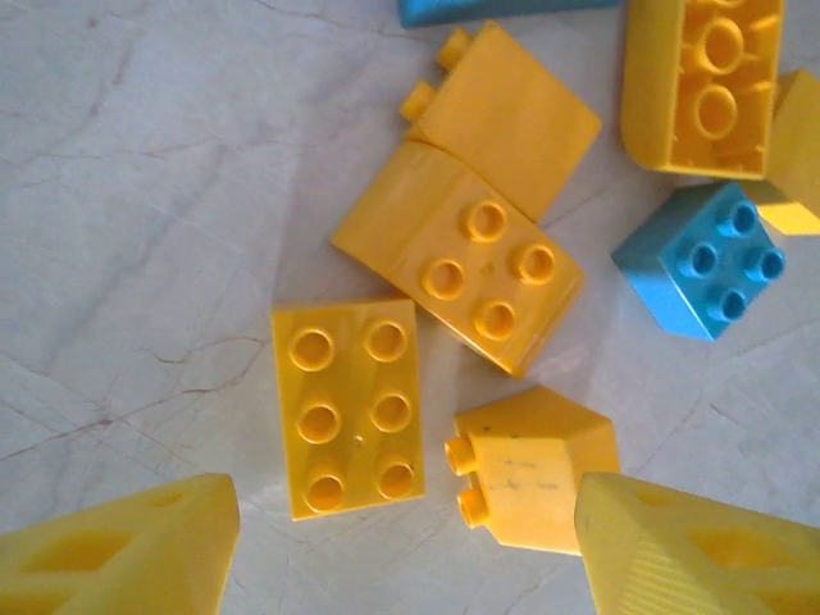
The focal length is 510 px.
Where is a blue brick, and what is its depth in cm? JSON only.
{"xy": [698, 262], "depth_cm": 13.1}
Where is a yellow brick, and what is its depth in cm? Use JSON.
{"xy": [346, 358], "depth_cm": 10.9}
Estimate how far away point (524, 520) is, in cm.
12.5
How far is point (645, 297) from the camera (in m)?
0.15
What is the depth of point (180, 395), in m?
0.12
